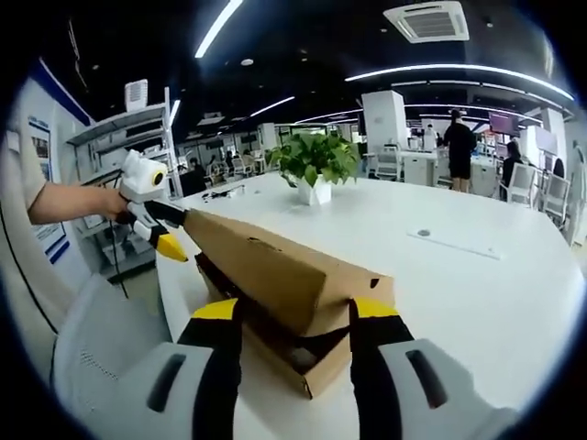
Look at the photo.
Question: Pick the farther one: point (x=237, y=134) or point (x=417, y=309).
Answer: I'd go with point (x=237, y=134).

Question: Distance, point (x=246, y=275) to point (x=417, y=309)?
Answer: Roughly 0.27 meters.

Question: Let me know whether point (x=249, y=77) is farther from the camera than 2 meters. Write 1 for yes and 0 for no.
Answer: 1

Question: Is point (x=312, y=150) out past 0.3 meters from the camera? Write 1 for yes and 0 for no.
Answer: 1

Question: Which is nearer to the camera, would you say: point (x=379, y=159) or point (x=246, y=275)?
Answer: It's point (x=246, y=275).

